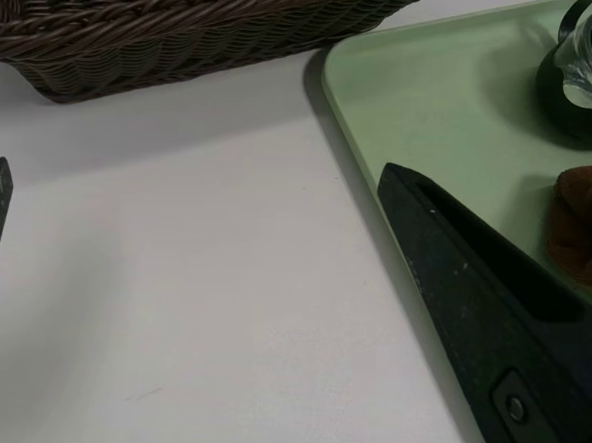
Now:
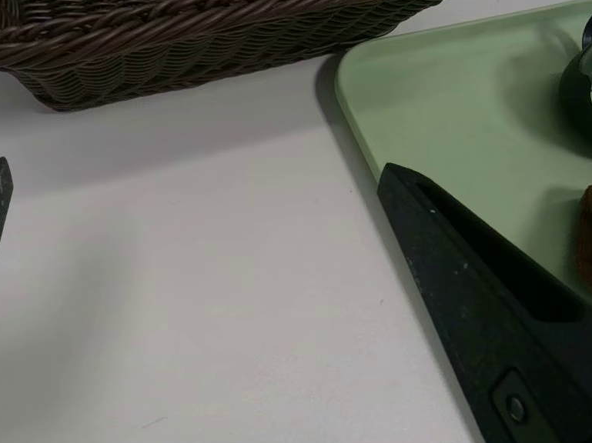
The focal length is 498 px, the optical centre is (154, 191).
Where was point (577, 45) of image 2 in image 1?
[554, 40]
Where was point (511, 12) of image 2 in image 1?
[492, 8]
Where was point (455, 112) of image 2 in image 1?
[437, 104]
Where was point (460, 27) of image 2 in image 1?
[443, 22]
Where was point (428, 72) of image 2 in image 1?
[411, 66]
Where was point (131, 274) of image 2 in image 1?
[127, 256]
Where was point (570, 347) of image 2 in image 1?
on the gripper
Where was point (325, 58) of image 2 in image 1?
[313, 52]
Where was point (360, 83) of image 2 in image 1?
[346, 76]
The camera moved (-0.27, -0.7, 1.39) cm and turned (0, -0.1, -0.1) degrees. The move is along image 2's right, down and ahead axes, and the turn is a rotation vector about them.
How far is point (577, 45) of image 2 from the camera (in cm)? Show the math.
Match in image 1: (554, 40)
Lens distortion: too large to triangulate
Depth by eye ≈ 31.8 cm
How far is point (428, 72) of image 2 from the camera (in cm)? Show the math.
Match in image 1: (411, 66)
Lens distortion: small
Without the rotation = (411, 66) rotated by (0, 0.1, 0.1) degrees = (412, 66)
Disparity in x = 412 - 428 = -16 px
Pixels from centre = 412 - 154 = 258 px
Depth = (focal length × move right - pixels from centre × move ahead) / disparity = (498 × (-0.27) - 258 × 1.39) / (-16) = (-134.46 - 358.62) / (-16) = -493.08 / (-16) = 30.8 cm
